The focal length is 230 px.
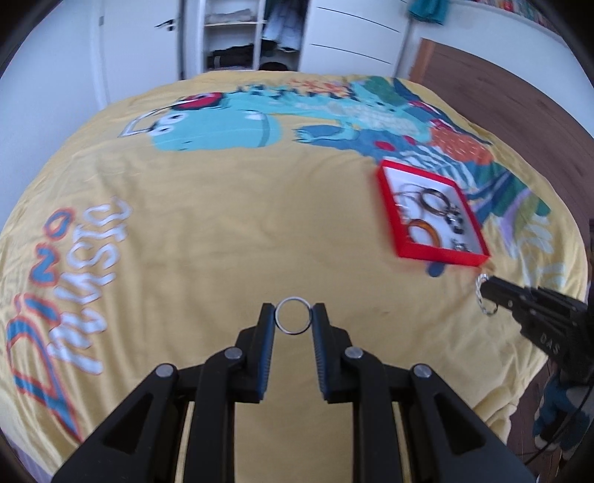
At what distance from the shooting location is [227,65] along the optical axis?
3.777 ft

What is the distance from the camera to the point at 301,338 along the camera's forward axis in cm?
23.3

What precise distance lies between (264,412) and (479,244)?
0.45 meters

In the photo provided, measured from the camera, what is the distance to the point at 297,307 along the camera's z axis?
254 mm

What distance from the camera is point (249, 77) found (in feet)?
2.66

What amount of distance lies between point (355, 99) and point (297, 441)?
1.03m

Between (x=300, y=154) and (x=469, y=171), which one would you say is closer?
(x=300, y=154)

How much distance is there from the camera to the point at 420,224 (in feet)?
1.17

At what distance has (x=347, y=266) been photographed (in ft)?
0.96

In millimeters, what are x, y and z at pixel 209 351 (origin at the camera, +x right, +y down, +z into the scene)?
(-87, 104, 207)

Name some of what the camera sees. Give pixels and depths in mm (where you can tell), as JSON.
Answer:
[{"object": "plain silver ring", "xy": [292, 302]}, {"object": "yellow bedspread", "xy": [208, 230], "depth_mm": 301}, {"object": "red box", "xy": [438, 256], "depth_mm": 307}, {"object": "bangle", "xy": [483, 297]}]

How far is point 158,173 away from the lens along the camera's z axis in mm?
359

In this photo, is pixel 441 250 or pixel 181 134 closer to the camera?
pixel 441 250

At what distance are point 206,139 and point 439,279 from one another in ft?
1.73

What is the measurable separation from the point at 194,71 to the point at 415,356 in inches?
86.53

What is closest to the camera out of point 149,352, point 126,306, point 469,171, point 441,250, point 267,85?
point 149,352

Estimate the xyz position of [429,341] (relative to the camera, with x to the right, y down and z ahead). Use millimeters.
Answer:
(172, 116, 237)

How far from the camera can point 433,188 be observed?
43.1 cm
